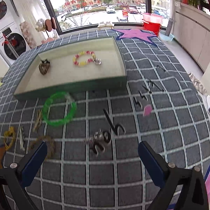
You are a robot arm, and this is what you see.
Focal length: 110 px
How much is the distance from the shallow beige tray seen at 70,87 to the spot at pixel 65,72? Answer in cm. 8.6
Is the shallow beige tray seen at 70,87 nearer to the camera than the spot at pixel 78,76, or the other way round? shallow beige tray seen at 70,87
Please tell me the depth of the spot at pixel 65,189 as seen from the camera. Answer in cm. 12.5
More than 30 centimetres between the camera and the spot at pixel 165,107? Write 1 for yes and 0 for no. 0
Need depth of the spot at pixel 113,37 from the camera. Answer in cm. 30.4
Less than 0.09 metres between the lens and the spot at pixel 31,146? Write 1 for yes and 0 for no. 0
